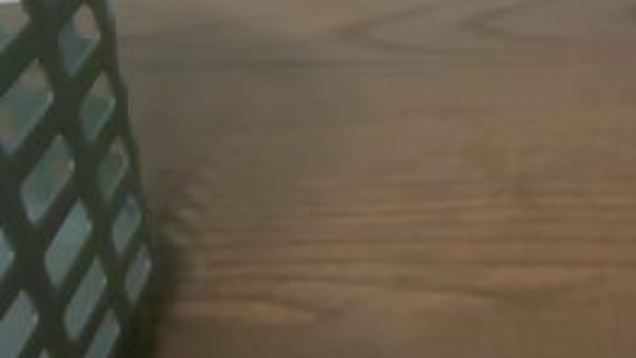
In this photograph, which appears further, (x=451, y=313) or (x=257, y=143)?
(x=257, y=143)

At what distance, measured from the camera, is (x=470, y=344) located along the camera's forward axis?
0.30 m

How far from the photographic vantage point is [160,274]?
1.191 feet

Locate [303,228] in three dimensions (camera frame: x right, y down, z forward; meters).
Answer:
(-0.005, 0.023, 0.374)

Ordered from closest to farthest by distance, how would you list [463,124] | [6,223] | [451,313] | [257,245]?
[6,223] → [451,313] → [257,245] → [463,124]

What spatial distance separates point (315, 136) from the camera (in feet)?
1.42

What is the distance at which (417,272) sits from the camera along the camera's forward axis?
0.34m

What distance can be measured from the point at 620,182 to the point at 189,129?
0.23 metres

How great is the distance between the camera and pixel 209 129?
0.45 metres

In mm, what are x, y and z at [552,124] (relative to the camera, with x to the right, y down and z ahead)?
(127, -29, 412)

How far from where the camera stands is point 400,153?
41.0cm

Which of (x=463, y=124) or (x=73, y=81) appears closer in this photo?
(x=73, y=81)

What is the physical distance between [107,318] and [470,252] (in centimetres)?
15.4

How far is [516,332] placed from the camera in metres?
0.31

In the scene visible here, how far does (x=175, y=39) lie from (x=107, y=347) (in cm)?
30.6

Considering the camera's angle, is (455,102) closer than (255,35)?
Yes

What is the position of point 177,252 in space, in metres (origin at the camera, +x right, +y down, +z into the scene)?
(-0.062, 0.033, 0.372)

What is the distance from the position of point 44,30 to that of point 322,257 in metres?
0.17

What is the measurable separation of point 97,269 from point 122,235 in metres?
0.02

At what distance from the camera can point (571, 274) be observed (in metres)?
0.33

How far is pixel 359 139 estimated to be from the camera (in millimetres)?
425

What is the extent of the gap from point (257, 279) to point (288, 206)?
4.9cm

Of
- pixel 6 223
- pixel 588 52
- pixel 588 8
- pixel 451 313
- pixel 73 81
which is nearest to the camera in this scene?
pixel 6 223
